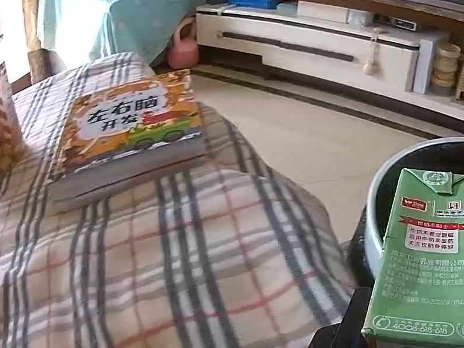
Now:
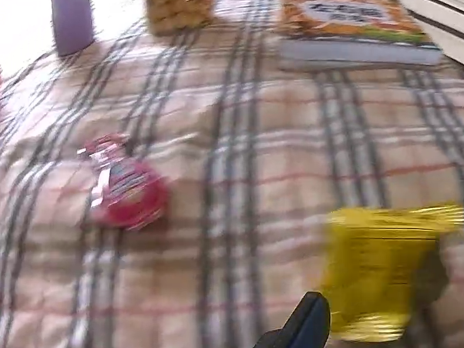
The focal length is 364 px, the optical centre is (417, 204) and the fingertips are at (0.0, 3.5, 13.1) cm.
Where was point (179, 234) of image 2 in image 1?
out of view
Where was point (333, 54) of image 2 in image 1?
[94, 183]
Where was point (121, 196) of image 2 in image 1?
out of view
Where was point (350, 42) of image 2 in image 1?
[107, 163]
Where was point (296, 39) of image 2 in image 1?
[57, 180]
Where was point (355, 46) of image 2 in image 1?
[112, 167]
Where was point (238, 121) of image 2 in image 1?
[17, 301]
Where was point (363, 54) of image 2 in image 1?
[121, 173]
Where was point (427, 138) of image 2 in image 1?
[159, 284]
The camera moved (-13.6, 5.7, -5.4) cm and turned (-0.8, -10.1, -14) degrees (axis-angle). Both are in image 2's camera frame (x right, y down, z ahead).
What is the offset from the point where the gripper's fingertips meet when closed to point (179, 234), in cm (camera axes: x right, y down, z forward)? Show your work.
In image 1: out of view, so can't triangulate
Estimated depth ≈ 15.8 cm
Right of the camera ≈ -12.3 cm
Down from the camera ≈ 1.5 cm
From the fingertips = (right, down, depth) − fingertips = (-12.3, 1.5, 15.8) − (0.0, 3.5, 13.1) = (-12.3, -2.0, 2.7) cm
Between the fingers? no
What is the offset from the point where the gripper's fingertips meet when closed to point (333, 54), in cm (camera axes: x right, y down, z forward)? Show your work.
In image 1: (94, 183)
Lens distortion: too large to triangulate
Estimated depth ≈ 30.3 cm
Right of the camera ≈ -7.6 cm
Down from the camera ≈ -13.6 cm
From the fingertips = (right, down, depth) − fingertips = (-7.6, -13.6, 30.3) − (0.0, 3.5, 13.1) = (-7.6, -17.1, 17.2) cm
Between the fingers? no
